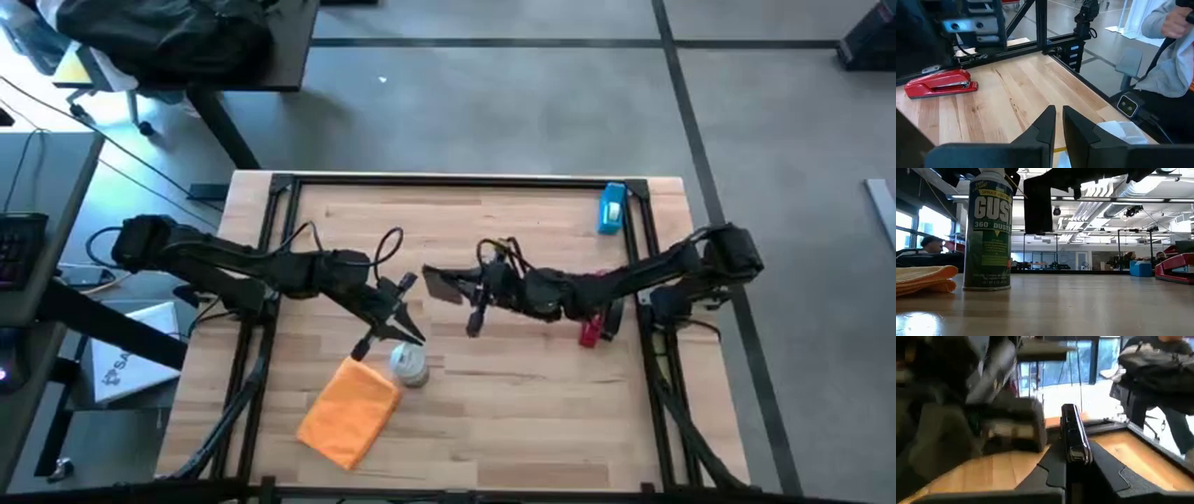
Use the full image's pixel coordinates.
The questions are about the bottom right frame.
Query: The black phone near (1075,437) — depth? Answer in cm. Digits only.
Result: 9.2
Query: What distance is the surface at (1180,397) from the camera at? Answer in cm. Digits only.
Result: 98.0
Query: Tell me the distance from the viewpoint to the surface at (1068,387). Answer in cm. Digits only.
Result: 367.7
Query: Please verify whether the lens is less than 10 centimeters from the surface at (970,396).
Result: No
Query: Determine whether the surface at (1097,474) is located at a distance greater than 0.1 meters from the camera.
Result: No
